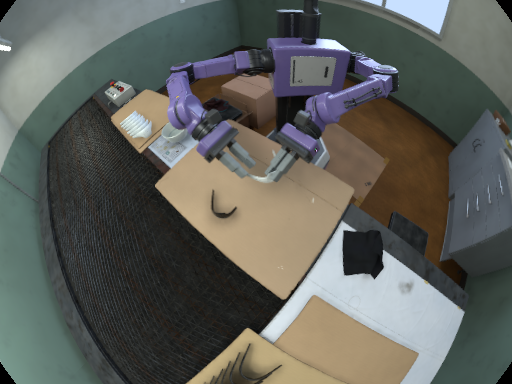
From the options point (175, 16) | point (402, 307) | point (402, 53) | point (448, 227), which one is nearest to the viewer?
point (402, 307)

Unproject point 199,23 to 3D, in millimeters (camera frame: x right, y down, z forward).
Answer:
(-847, -2526, 1866)

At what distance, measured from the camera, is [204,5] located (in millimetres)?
1668

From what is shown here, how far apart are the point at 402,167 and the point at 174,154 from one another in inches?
74.80

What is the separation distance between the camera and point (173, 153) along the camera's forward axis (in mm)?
644

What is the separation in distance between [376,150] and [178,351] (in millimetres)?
2002

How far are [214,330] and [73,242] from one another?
0.739m

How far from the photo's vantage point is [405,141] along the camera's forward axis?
155.6 cm

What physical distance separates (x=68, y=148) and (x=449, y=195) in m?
3.514

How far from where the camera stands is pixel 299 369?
29.8cm

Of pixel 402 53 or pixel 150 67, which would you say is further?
pixel 150 67

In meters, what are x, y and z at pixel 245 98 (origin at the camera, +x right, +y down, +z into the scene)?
(-0.090, -0.802, 1.450)

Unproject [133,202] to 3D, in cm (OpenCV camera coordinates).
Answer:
(-45.3, 3.9, 58.1)

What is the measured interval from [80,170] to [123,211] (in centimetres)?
56.9

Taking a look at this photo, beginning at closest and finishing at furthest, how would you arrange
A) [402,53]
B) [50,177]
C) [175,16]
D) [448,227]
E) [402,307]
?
[402,307] < [50,177] < [448,227] < [402,53] < [175,16]

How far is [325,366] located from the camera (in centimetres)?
29.7

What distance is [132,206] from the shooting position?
572 millimetres

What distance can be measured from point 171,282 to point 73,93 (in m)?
2.424

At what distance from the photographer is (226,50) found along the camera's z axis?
2610 mm

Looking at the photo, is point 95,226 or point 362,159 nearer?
point 95,226

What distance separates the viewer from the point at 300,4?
5.091 ft

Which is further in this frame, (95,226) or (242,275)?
(95,226)

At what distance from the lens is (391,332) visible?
0.313 meters
